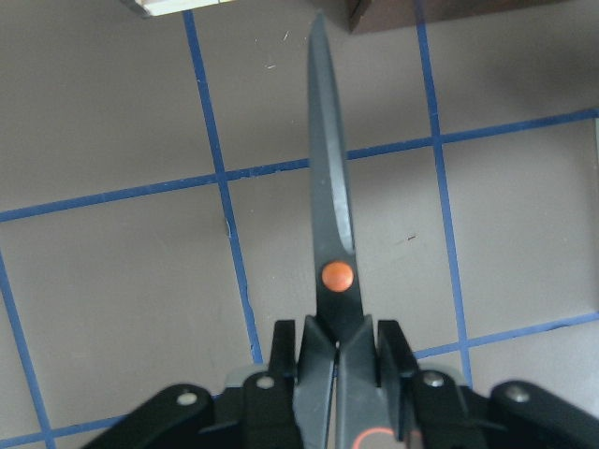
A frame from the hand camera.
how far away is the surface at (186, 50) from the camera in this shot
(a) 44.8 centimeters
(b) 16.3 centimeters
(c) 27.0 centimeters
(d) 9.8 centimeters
(a)
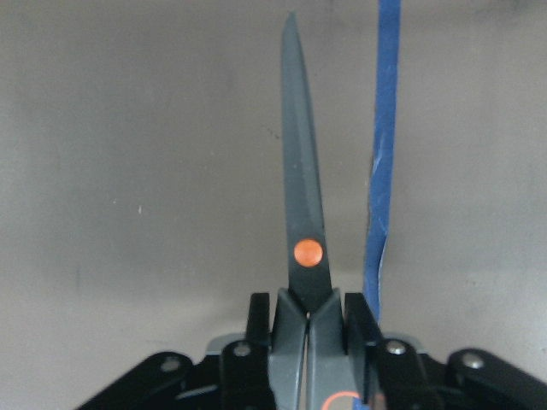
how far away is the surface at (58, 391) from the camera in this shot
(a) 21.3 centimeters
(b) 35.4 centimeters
(a)
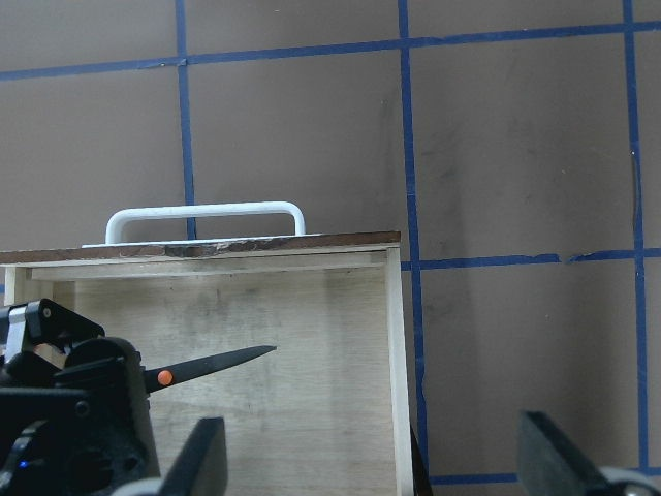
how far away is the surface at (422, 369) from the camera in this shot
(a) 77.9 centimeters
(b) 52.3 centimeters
(b)
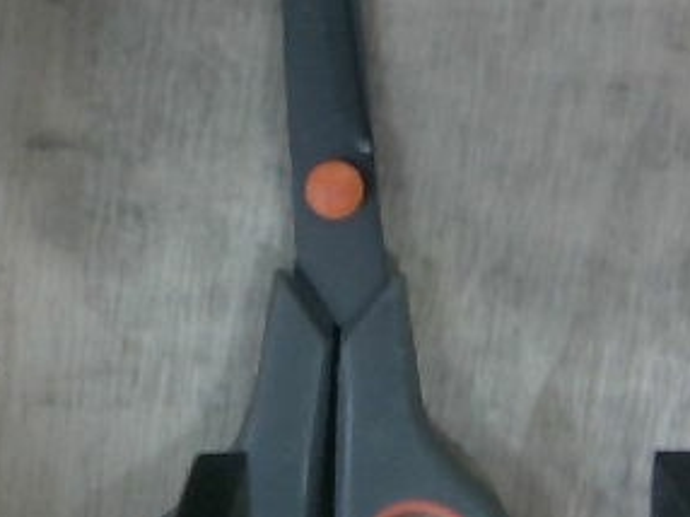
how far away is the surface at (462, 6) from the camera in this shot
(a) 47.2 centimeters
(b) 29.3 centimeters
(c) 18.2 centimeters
(c)
